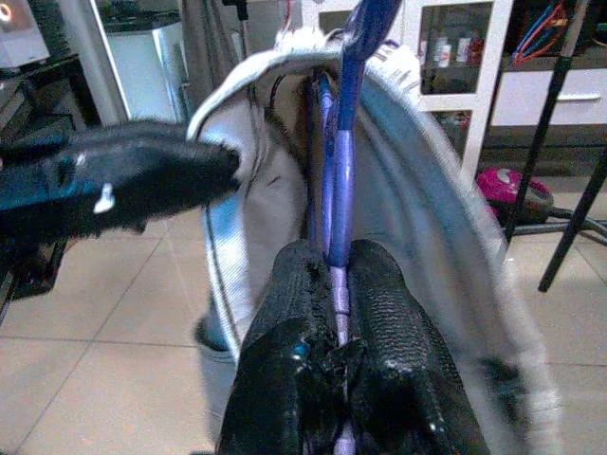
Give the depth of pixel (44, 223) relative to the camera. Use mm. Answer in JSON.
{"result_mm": 110}
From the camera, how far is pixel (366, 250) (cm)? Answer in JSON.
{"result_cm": 9}
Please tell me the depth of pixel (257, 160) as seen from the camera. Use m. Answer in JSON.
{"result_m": 0.14}
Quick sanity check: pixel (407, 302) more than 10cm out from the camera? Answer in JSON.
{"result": false}
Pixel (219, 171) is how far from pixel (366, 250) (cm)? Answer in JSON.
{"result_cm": 6}
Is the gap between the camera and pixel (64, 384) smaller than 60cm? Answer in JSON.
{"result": false}
